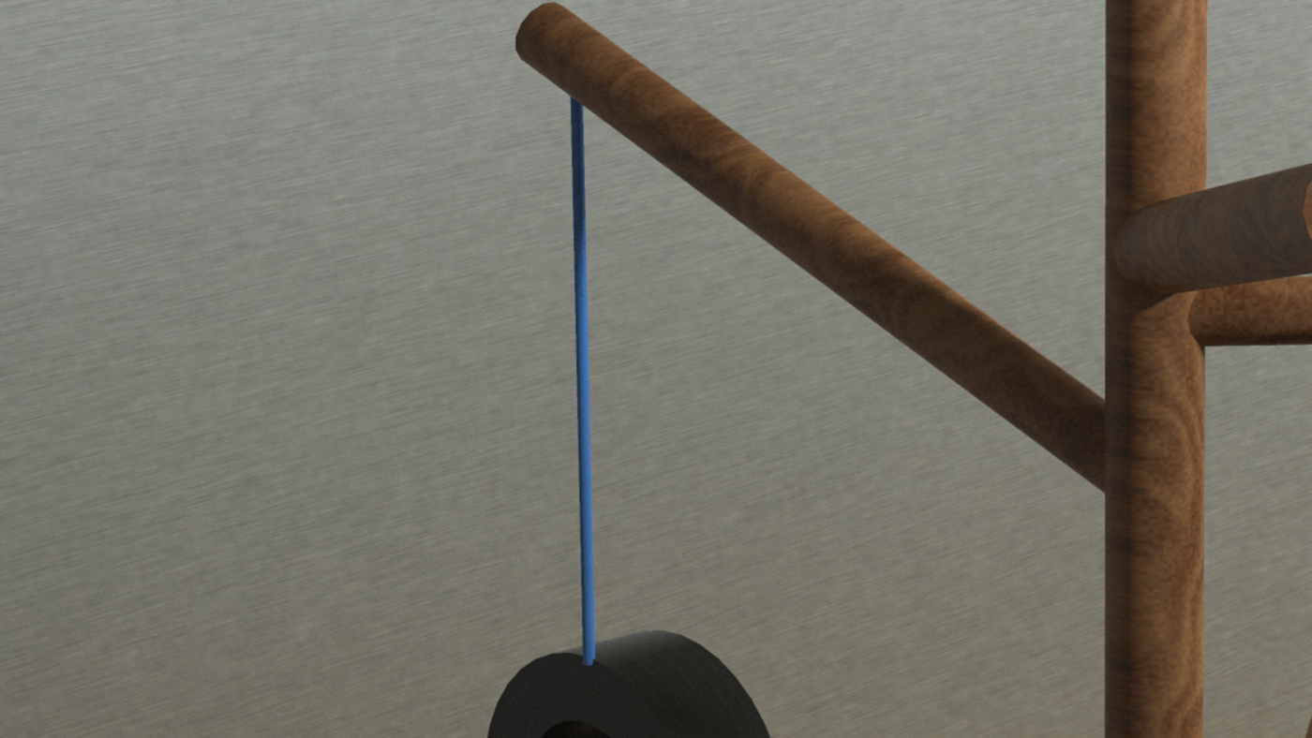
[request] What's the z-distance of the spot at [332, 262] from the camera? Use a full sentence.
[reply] The spot at [332, 262] is at a depth of 3.8 ft.
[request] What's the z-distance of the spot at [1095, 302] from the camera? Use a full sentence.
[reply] The spot at [1095, 302] is at a depth of 4.6 ft.
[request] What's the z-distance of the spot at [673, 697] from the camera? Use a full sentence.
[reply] The spot at [673, 697] is at a depth of 2.6 ft.
